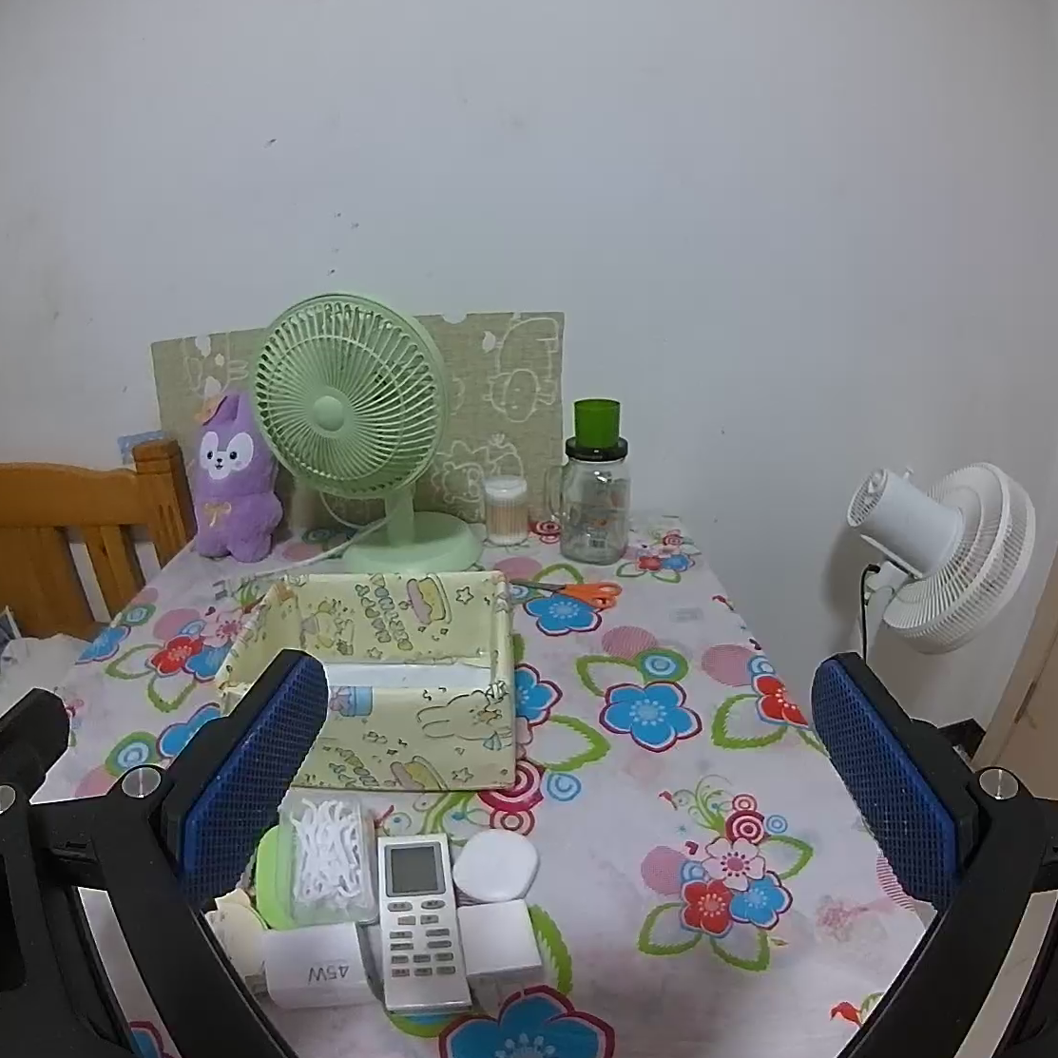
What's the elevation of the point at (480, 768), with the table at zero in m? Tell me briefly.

Its height is 0.032 m.

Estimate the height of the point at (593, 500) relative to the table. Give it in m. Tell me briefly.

It's 0.079 m up.

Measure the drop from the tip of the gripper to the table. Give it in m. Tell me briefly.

I'd estimate 0.249 m.

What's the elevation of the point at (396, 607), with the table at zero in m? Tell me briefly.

It's 0.071 m up.

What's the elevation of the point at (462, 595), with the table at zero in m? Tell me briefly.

Its height is 0.080 m.

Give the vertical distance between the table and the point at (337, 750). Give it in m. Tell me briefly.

It's 0.050 m up.

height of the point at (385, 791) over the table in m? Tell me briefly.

It's 0.000 m up.

